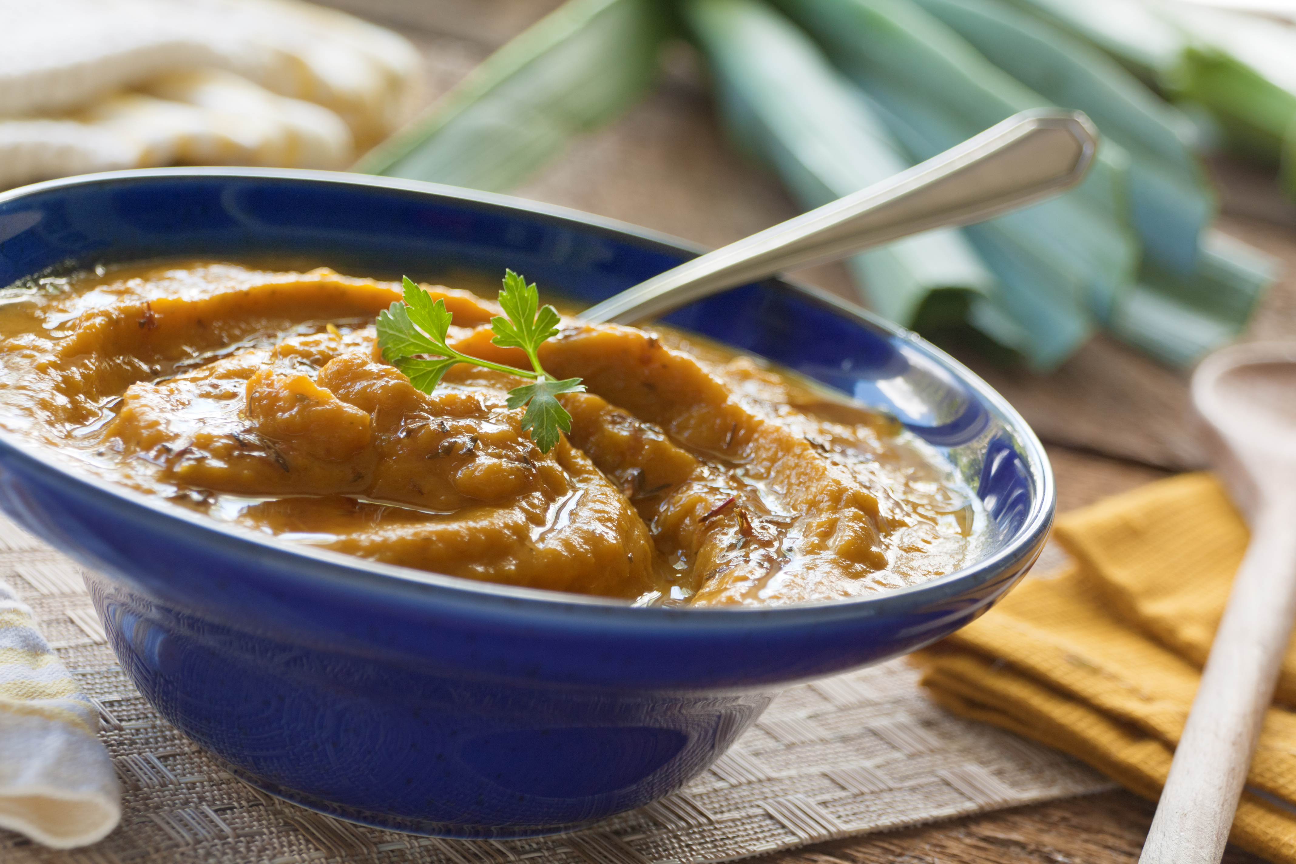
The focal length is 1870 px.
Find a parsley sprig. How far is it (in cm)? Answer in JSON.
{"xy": [516, 329], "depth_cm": 35.0}
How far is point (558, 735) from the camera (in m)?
0.30
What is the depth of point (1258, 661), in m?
0.39
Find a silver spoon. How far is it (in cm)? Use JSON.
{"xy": [888, 210], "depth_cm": 41.0}
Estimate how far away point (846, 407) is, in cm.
40.1
